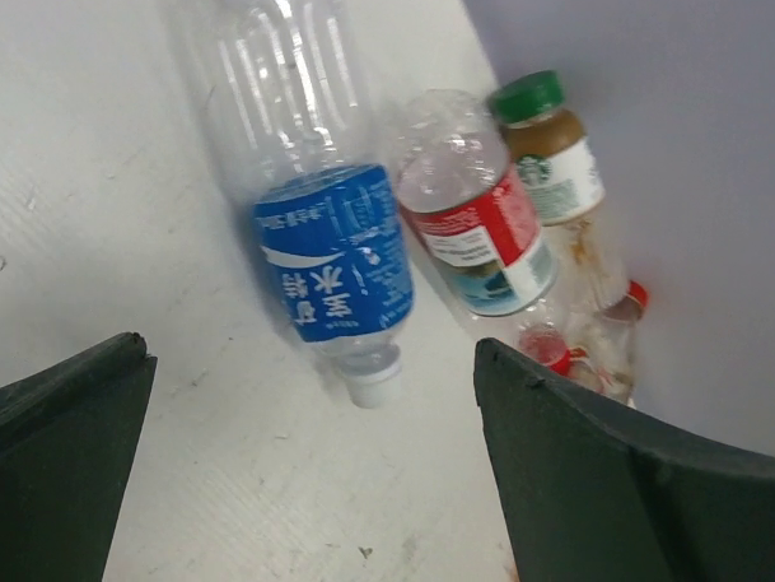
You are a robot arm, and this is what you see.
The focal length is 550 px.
How far is the crushed blue-label bottle from the end effector fingertips in centimetres? No need to be exact. Number only.
9

